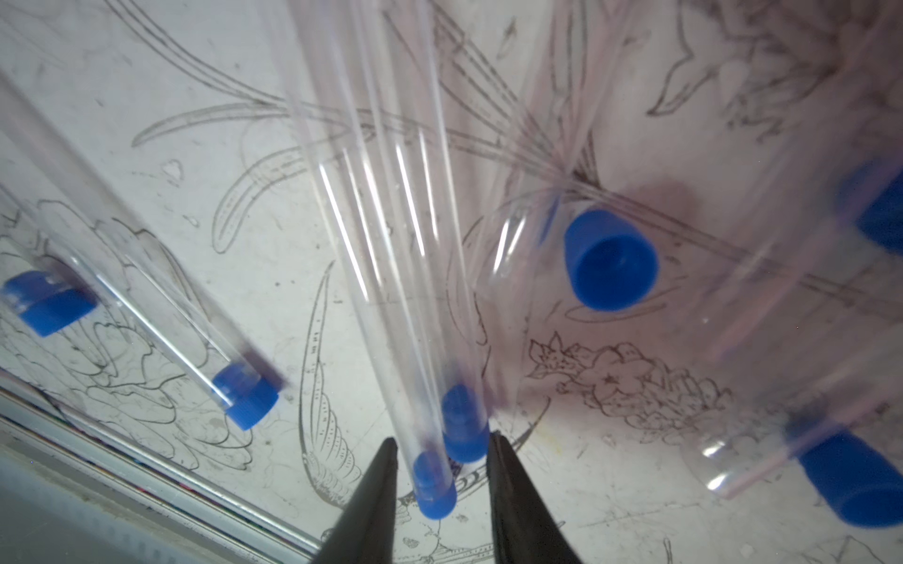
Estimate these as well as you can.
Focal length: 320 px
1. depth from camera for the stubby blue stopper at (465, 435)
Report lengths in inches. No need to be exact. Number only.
4
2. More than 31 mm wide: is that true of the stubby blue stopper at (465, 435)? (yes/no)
no
